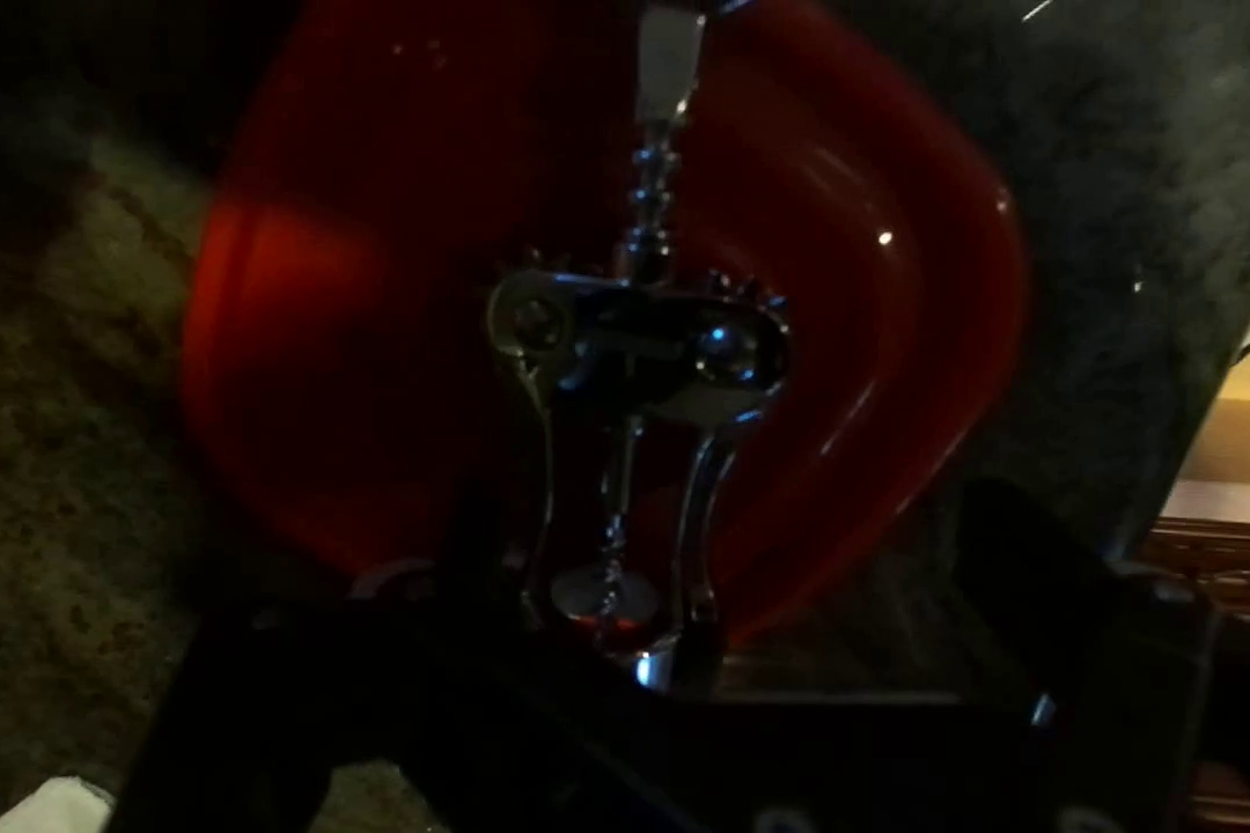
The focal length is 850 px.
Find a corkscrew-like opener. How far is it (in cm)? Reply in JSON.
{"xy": [635, 348], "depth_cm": 15.8}
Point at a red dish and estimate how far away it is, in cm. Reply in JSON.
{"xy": [435, 146], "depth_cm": 16.3}
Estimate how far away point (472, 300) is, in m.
0.180
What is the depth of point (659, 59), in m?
0.139
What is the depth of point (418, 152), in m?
0.164
